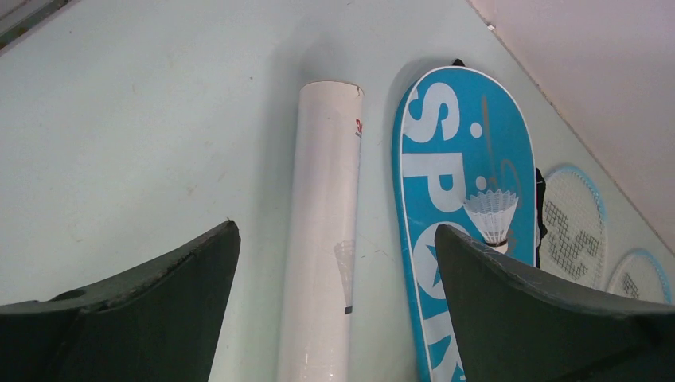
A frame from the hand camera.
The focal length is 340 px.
Input: If you're looking at the long white tube in the image and want to look at the white shuttlecock next, which way do you shift your gaze, right or left?
Output: right
Input: Should the camera pan right to bring the white shuttlecock to the centre of the shot?
Output: yes
